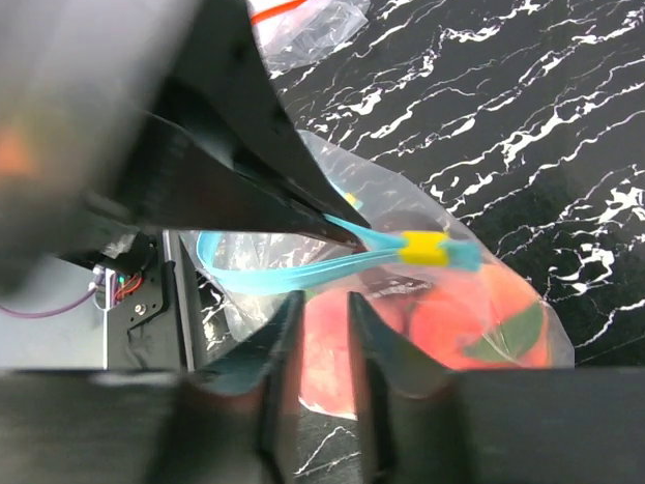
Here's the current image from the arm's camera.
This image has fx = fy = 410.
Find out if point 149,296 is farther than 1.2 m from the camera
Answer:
No
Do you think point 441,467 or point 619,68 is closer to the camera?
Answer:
point 441,467
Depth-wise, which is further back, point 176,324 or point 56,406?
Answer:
point 176,324
